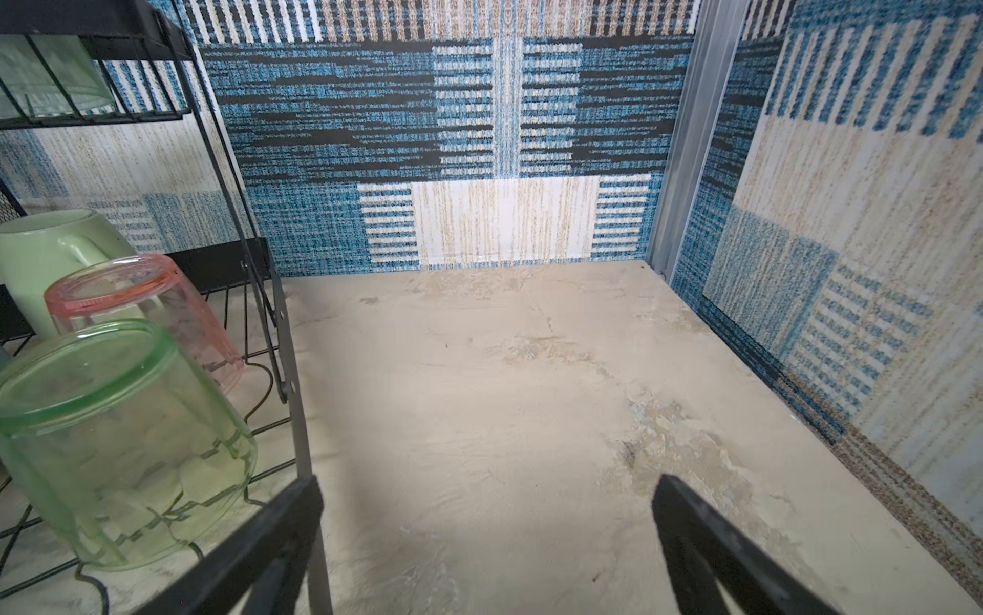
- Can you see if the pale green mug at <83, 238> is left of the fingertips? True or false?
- true
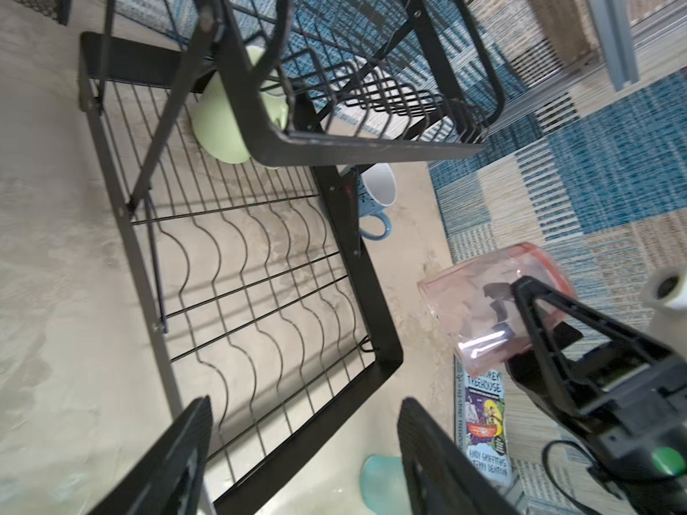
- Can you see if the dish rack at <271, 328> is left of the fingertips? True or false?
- true
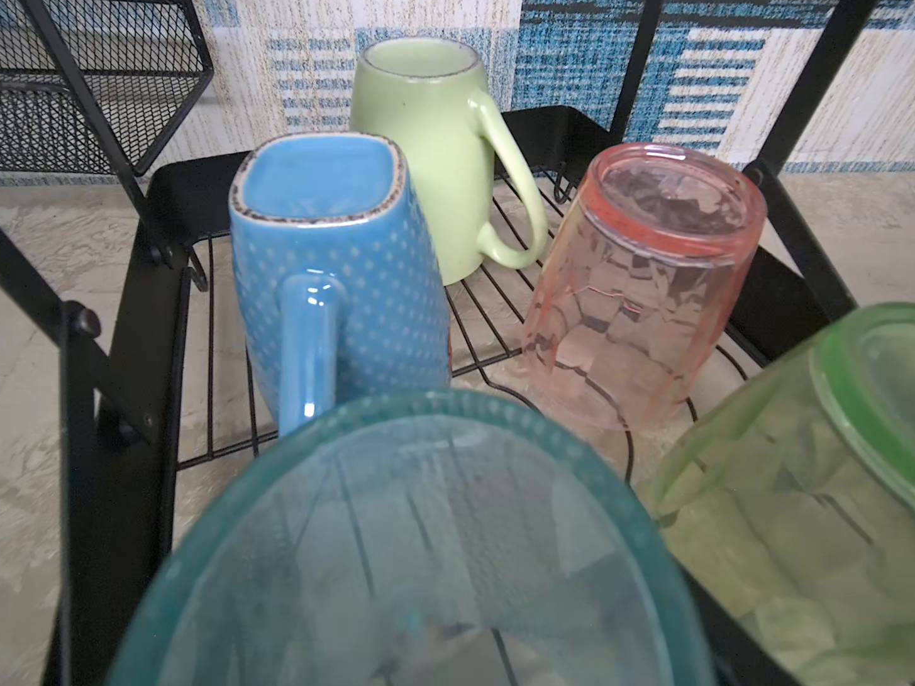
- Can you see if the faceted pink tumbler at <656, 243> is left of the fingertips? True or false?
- false
